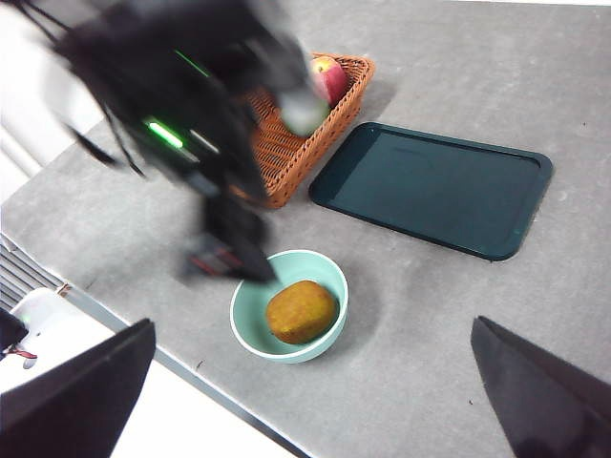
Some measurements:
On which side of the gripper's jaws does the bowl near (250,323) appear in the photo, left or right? Left
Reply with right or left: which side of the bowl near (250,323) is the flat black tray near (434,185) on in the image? Right
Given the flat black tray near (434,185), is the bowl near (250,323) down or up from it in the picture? Down
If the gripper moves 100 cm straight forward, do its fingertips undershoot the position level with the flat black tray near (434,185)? No
